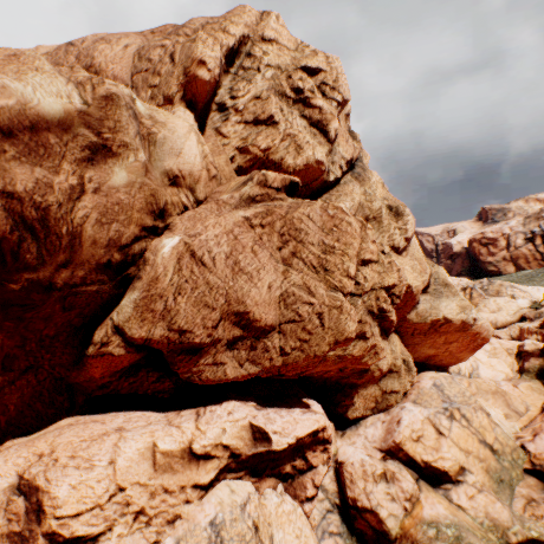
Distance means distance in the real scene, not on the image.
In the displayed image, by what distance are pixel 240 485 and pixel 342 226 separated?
12.4 metres

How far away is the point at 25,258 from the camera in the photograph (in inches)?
441

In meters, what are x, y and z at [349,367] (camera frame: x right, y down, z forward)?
(4.28, 5.26, 20.84)

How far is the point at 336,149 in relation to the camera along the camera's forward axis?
23.2m

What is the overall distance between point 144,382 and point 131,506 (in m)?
5.27

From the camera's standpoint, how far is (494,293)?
189ft

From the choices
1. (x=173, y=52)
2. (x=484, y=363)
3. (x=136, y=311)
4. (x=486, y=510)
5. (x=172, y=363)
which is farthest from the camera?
(x=484, y=363)

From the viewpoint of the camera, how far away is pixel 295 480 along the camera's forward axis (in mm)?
18889

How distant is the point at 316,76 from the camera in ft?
74.9

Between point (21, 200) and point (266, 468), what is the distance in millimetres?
14845

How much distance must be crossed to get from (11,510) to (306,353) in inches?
460

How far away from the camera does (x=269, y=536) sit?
1623 centimetres

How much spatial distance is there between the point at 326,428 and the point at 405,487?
4.71 metres

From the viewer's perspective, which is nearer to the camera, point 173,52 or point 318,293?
point 318,293

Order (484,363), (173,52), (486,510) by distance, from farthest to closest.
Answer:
(484,363) > (173,52) > (486,510)

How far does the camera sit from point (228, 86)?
21976 millimetres

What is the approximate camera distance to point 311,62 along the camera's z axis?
22.8m

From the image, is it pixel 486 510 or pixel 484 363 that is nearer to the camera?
pixel 486 510

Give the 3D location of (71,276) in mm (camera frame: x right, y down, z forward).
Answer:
(-6820, 139, 12853)

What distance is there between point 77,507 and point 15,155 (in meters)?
10.9

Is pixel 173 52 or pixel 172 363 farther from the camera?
pixel 173 52

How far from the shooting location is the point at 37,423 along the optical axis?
1581 centimetres

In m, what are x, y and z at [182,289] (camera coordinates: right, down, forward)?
(-3.57, 0.68, 15.10)
